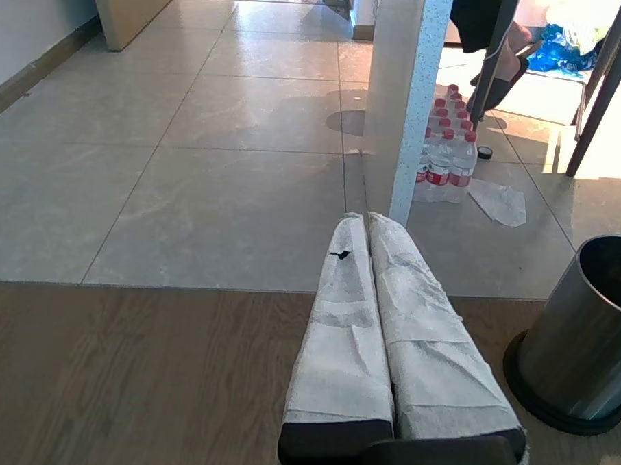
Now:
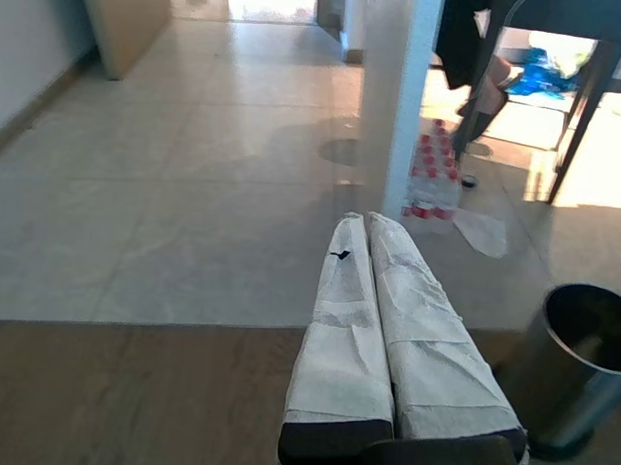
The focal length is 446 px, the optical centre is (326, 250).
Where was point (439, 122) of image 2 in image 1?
[454, 87]
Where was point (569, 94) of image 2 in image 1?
[586, 72]
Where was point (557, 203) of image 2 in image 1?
[578, 175]
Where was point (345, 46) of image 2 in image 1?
[353, 23]
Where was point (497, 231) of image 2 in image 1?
[516, 201]
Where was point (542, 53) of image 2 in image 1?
[559, 30]
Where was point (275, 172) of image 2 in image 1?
[280, 140]
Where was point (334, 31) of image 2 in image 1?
[342, 10]
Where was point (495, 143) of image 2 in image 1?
[511, 117]
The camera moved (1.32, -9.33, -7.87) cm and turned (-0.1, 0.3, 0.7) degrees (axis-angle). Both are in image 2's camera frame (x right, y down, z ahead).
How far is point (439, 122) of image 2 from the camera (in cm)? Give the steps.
Same point in image 1: (454, 87)
Lens distortion: small
With the camera's turn undone = (454, 87) rotated by (0.1, -0.3, -0.7) degrees = (450, 85)
Disparity in y = 85 - 122 = -37 px
Pixels from centre = 85 - 250 = -165 px
Depth = (focal length · move down - pixels from centre · move ahead) / disparity = (446 · (-9.33) - (-165) · (-7.87)) / (-37) = (-4161.18 - 1298.55) / (-37) = -5459.73 / (-37) = 147.6 cm
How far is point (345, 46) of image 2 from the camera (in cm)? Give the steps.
Same point in image 1: (353, 23)
Lens distortion: small
With the camera's turn undone = (353, 23) rotated by (0.1, -0.3, -0.7) degrees = (348, 22)
Disparity in y = 22 - 46 = -24 px
Pixels from centre = 22 - 250 = -228 px
Depth = (focal length · move down - pixels from centre · move ahead) / disparity = (446 · (-9.33) - (-228) · (-7.87)) / (-24) = (-4161.18 - 1794.36) / (-24) = -5955.54 / (-24) = 248.1 cm
